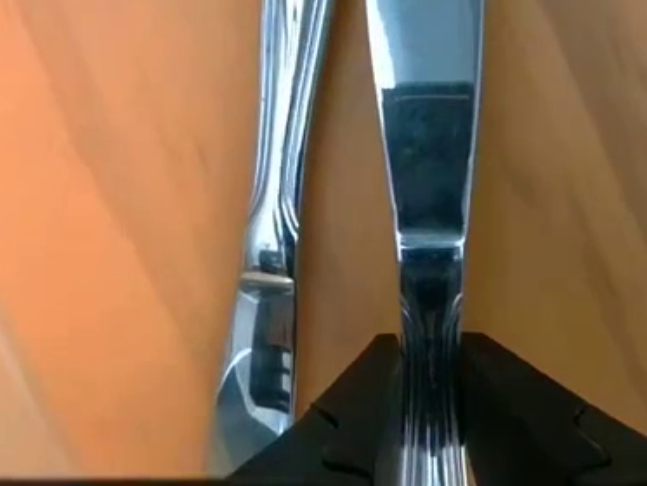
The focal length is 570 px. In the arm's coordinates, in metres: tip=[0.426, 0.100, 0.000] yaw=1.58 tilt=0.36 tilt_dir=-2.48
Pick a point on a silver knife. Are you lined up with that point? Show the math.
Silver knife: pixel (424, 320)
Where the gripper would land: (437, 356)
Error right in the picture ≈ -0.002 m
Error up in the picture ≈ 0.008 m
Picture right, in the arm's axes = (cos(yaw), sin(yaw)) = (cos(1.58), sin(1.58)) = (-0.009, 1.000)
Picture up, in the arm's axes = (-sin(yaw), cos(yaw)) = (-1.000, -0.009)
Move = error right × picture right + error up × picture up = -0.002 × (-0.009, 1.000) + 0.008 × (-1.000, -0.009) = (-0.008, -0.002) m
New position = tip + move = (0.426, 0.100) + (-0.008, -0.002) = (0.418, 0.098) m
Distance to move = √((-0.008)² + (-0.002)²) = 0.008 m
Lined up (within 0.02 m)? 0.008 < 0.02, so yes
